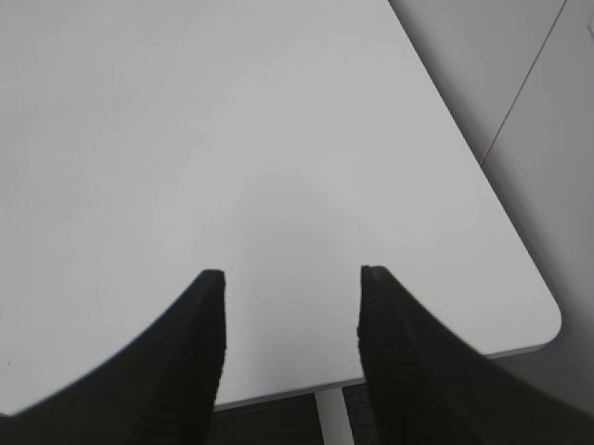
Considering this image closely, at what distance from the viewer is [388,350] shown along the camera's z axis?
93 mm

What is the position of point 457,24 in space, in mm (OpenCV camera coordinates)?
(178, -205, 518)

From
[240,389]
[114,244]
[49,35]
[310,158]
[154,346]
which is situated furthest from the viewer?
[49,35]

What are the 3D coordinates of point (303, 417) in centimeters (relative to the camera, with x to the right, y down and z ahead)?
(0.8, 45.8, 99.0)

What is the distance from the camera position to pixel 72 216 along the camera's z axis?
408 mm

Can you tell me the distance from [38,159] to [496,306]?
17.22 inches

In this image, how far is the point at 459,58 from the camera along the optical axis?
522mm

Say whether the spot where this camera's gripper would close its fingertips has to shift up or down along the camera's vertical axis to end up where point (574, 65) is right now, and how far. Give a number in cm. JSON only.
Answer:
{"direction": "up", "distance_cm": 13.4}

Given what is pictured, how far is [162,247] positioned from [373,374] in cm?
31.8

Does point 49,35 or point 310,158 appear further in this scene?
point 49,35

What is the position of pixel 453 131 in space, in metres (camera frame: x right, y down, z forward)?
(0.167, -0.081, 0.495)

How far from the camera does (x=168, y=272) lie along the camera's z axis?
0.379 metres

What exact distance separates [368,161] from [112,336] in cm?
28.0

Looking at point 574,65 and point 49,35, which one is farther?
point 49,35

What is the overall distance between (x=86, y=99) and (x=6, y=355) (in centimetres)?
27.9

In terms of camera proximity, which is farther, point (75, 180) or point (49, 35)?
point (49, 35)

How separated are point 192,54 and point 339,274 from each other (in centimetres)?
33.9

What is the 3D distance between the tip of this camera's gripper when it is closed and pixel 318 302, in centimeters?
25.3

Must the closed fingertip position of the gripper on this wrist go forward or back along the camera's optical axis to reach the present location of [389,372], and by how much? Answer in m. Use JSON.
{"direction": "back", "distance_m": 0.028}

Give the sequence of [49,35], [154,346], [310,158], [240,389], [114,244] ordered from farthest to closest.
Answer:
[49,35]
[310,158]
[114,244]
[240,389]
[154,346]

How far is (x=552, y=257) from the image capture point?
1.336ft

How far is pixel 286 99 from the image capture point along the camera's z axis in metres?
0.514

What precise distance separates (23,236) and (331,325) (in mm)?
272

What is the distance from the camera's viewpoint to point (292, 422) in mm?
985

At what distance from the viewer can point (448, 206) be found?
0.432m

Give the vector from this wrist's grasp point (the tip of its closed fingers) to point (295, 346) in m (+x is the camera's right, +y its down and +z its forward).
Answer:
(-0.002, 0.081, 0.225)

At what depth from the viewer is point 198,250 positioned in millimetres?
392
